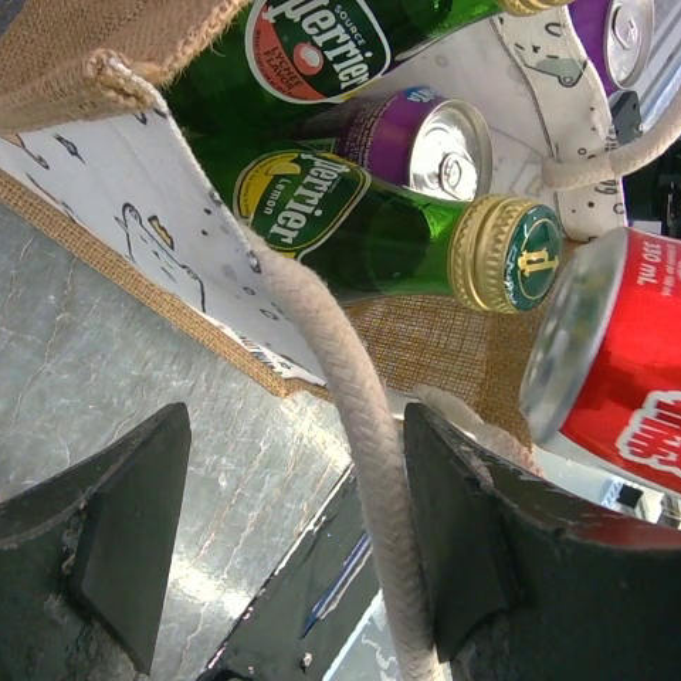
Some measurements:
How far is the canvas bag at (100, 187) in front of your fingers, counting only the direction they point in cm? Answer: 4.5
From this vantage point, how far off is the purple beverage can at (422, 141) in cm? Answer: 20.0
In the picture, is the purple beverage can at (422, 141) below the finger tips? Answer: no
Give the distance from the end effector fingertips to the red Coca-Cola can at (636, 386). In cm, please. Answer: 8.3
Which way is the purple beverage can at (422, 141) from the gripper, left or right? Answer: right
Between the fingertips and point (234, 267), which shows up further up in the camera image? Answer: point (234, 267)
